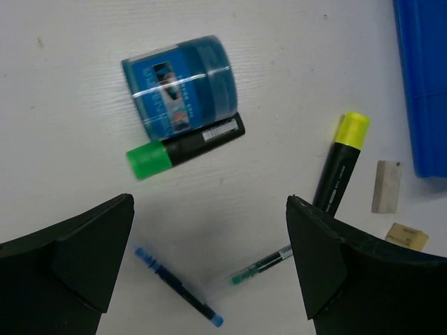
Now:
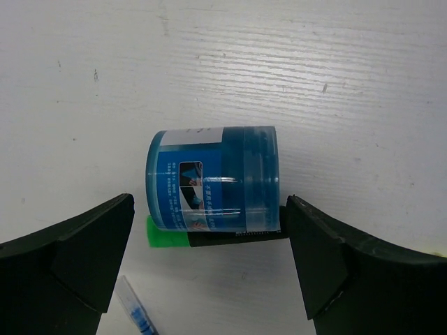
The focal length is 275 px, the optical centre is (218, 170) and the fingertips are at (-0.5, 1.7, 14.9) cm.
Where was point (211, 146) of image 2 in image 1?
[173, 52]
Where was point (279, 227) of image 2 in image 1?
[236, 110]
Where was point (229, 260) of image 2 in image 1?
[206, 172]
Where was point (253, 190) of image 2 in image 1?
[215, 80]
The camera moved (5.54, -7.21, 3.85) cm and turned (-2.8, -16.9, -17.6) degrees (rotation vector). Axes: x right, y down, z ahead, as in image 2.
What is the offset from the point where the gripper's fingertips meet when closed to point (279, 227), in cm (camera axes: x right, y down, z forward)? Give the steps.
Match in image 1: (236, 110)
Lens distortion: small
With the camera's turn undone = (236, 110) rotated by (2.8, 16.9, 17.6) degrees = (343, 113)
Shift in y = 113 - 227 = -114 px
Pixels from centre = 113 - 170 = -57 px
Depth = (focal length × move down - pixels from centre × move ahead) / shift = (275 × (-7.21) - (-57) × 3.85) / (-114) = (-1982.75 - (-219.45)) / (-114) = -1763.3 / (-114) = 15.5 cm
Right of the camera = (x - centre x) × depth / focal length = (279 - 218) × 15.5 / 275 = 3.4 cm
Down from the camera = (y - centre y) × depth / focal length = (227 - 170) × 15.5 / 275 = 3.2 cm
From the fingertips = (right, down, depth) - fingertips = (3.4, 3.2, 15.5) - (-0.5, 1.7, 14.9) = (3.9, 1.5, 0.6) cm
Between the fingers? maybe
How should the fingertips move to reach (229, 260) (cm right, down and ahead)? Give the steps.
Match in image 1: (206, 172)
Lens distortion: small
With the camera's turn undone = (206, 172) rotated by (2.8, 16.9, 17.6) degrees = (289, 167)
Shift in y = 167 - 260 = -93 px
Pixels from centre = 167 - 170 = -3 px
Depth = (focal length × move down - pixels from centre × move ahead) / shift = (275 × (-7.21) - (-3) × 3.85) / (-93) = (-1982.75 - (-11.55)) / (-93) = -1971.2 / (-93) = 21.2 cm
Right of the camera = (x - centre x) × depth / focal length = (229 - 218) × 21.2 / 275 = 0.8 cm
Down from the camera = (y - centre y) × depth / focal length = (260 - 170) × 21.2 / 275 = 6.9 cm
From the fingertips = (right, down, depth) - fingertips = (0.8, 6.9, 21.2) - (-0.5, 1.7, 14.9) = (1.3, 5.2, 6.3) cm
Between the fingers? no
